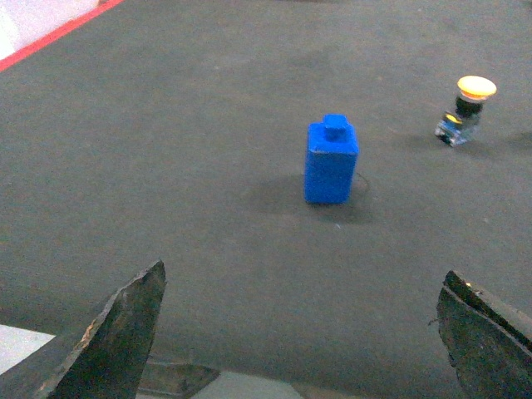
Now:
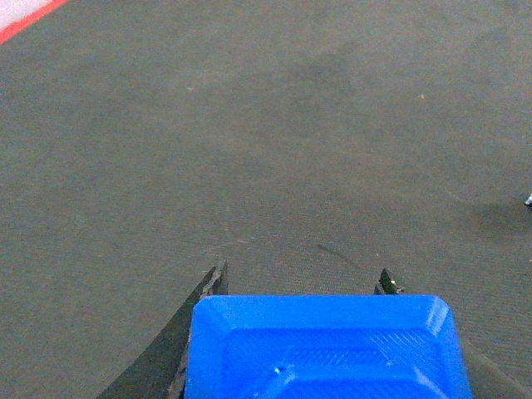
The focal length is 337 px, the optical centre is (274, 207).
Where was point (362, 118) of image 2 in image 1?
[337, 89]
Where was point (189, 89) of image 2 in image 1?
[216, 68]
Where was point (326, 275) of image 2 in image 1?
hidden
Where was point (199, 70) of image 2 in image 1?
[222, 57]
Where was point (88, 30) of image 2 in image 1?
[133, 28]
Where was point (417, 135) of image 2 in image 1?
[373, 99]
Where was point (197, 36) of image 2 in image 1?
[218, 35]
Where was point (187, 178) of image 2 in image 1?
[219, 116]
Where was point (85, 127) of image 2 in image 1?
[143, 87]
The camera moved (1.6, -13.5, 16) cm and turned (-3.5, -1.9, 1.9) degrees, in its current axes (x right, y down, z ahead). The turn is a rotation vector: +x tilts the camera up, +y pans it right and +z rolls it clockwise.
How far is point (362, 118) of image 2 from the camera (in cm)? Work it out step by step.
In image 1: (337, 89)
Lens distortion: small
Without the rotation = (337, 89) rotated by (3.5, 1.9, -1.9) degrees = (346, 62)
Shift in y = 62 − 118 = -56 px
Pixels from centre = 62 − 207 = -145 px
Depth = (focal length × move down − pixels from centre × move ahead) ÷ shift = (337 × (-13.5) − (-145) × 16) ÷ (-56) = (-4549.5 − (-2320)) ÷ (-56) = -2229.5 ÷ (-56) = 39.8 cm
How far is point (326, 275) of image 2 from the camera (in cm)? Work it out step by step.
In image 1: hidden, so can't triangulate
Estimated depth ≈ 26.0 cm
